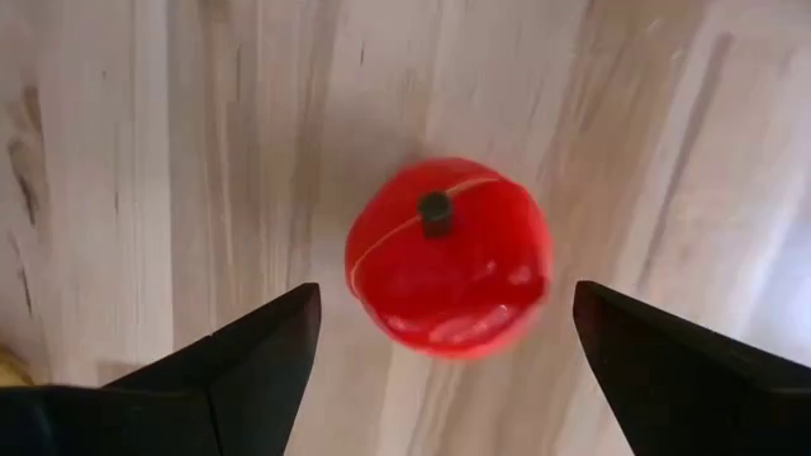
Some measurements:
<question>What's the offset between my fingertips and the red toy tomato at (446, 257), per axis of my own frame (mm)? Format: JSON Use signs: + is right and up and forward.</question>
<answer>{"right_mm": -2, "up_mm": 15, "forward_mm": -7}</answer>
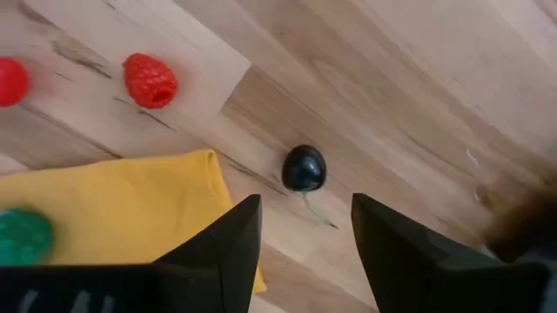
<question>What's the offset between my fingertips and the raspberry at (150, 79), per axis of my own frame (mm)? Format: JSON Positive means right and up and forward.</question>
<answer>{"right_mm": -72, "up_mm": 44, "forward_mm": 37}</answer>
